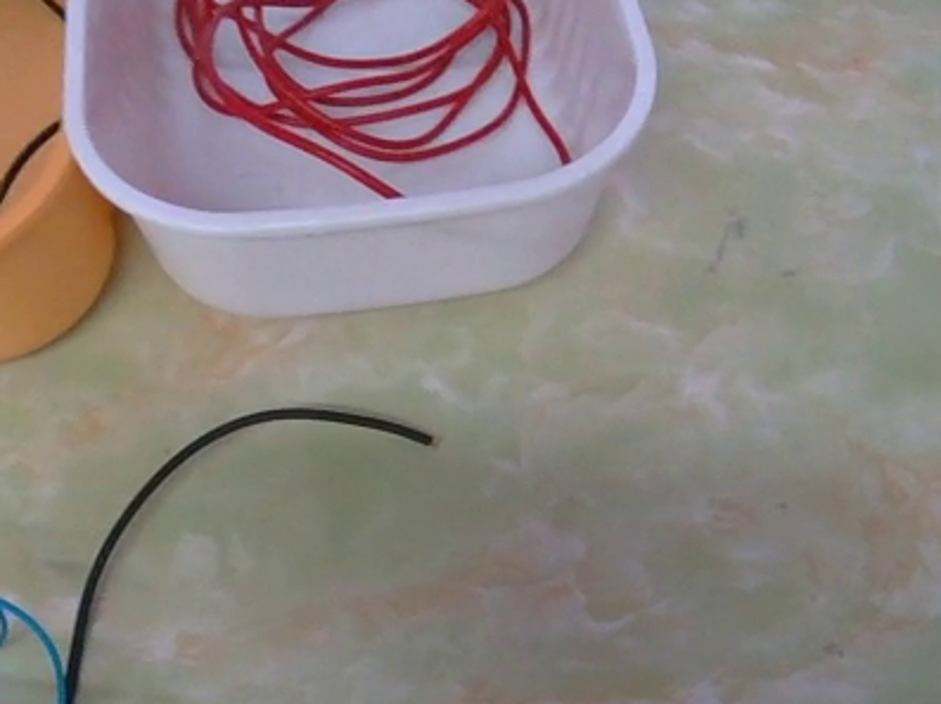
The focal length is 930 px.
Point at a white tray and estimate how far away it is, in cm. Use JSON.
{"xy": [347, 252], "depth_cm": 25.0}
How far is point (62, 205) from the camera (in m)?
0.25
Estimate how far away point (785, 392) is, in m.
0.28
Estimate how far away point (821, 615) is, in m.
0.25
